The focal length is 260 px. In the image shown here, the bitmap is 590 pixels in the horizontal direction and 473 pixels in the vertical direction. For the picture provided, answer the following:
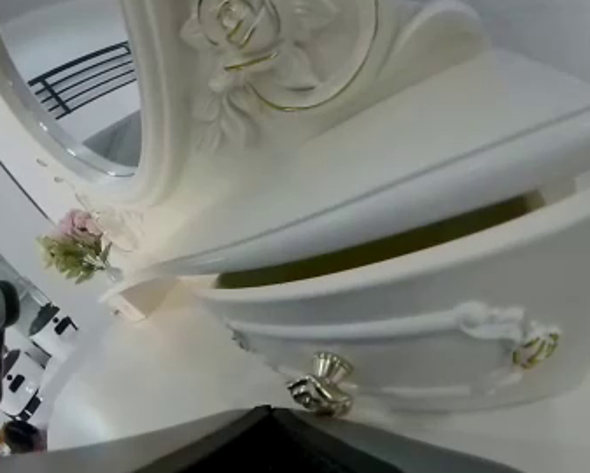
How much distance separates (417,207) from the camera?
0.192ft

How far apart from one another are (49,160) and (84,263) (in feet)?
0.958

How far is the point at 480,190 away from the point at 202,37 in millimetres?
220

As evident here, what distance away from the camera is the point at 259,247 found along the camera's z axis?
0.300 ft

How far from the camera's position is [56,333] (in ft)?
5.150

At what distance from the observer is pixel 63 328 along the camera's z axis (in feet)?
5.359

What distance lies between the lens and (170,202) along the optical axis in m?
0.343

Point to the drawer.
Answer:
(449, 302)

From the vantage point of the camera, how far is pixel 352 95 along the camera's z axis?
167 mm

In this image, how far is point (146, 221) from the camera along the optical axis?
0.420m

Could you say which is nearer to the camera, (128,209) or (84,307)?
(128,209)

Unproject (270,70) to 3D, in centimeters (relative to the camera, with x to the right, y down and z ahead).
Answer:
(-1.5, -11.5, 17.2)

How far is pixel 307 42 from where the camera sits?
6.07 inches

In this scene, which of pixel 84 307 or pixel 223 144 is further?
pixel 84 307

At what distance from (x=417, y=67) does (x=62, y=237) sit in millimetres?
743

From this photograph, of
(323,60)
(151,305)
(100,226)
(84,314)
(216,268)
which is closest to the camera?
(216,268)

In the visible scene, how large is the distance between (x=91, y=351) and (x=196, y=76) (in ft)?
2.311

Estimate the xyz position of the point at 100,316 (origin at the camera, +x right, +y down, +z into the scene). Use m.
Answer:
(-0.843, 0.322, 0.939)
